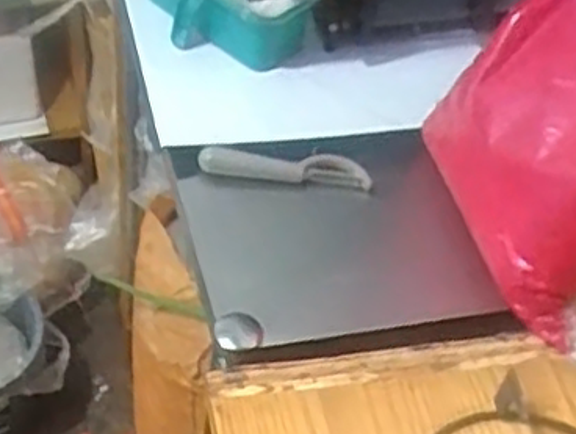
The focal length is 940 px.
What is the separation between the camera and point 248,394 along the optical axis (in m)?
0.720

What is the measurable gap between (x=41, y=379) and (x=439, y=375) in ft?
2.690

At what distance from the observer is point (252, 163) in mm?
890

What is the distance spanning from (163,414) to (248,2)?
1.810ft

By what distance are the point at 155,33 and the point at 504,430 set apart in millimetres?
551

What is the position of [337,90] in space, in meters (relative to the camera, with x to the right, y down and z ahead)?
(0.052, -0.138, 1.041)

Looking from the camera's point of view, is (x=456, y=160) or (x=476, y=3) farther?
(x=476, y=3)

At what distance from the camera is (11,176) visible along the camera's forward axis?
1.704 m

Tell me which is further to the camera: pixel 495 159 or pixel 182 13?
pixel 182 13

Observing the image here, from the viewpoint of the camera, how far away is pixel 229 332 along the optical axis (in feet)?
2.534

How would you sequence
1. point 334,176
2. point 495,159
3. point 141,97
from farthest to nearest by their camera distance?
point 141,97
point 334,176
point 495,159

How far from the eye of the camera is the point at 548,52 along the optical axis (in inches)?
31.41

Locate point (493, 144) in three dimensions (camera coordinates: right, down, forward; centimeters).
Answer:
(16.1, -5.7, 76.9)

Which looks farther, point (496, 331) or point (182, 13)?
point (182, 13)

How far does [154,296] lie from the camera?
3.590 feet

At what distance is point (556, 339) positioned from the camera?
0.791 meters

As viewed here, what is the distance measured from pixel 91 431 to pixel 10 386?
1.164 ft

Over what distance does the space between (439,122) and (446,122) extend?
0.021 m

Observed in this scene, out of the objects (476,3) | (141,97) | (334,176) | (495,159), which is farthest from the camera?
(141,97)

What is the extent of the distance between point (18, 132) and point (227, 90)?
2.658 ft

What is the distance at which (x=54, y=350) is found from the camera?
1449 mm

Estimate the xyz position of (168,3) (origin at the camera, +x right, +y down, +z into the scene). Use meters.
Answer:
(-0.123, -0.218, 0.965)

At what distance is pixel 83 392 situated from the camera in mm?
1610
